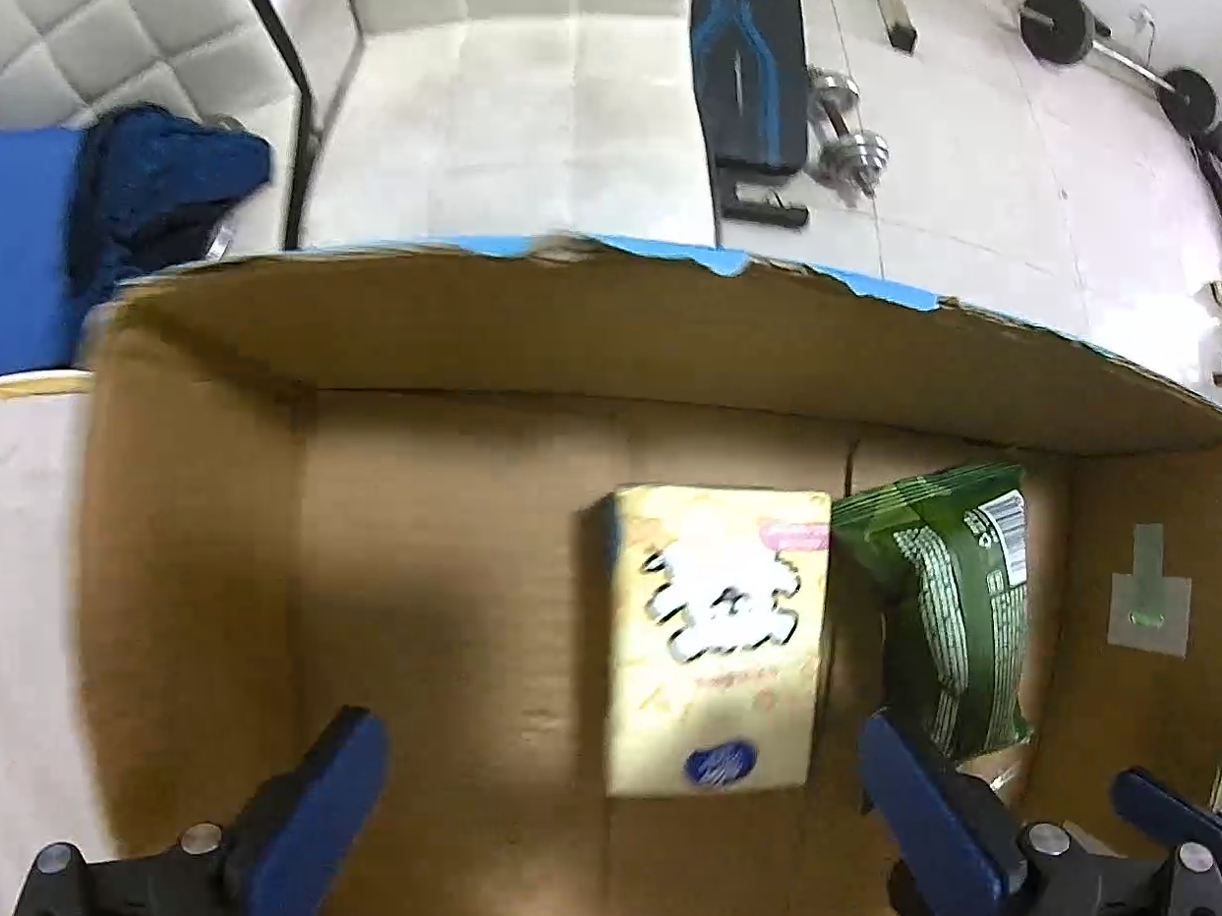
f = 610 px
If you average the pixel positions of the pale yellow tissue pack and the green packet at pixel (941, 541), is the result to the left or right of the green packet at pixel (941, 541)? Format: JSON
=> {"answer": "left"}
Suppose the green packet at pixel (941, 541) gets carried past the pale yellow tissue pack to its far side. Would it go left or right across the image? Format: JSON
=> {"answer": "left"}
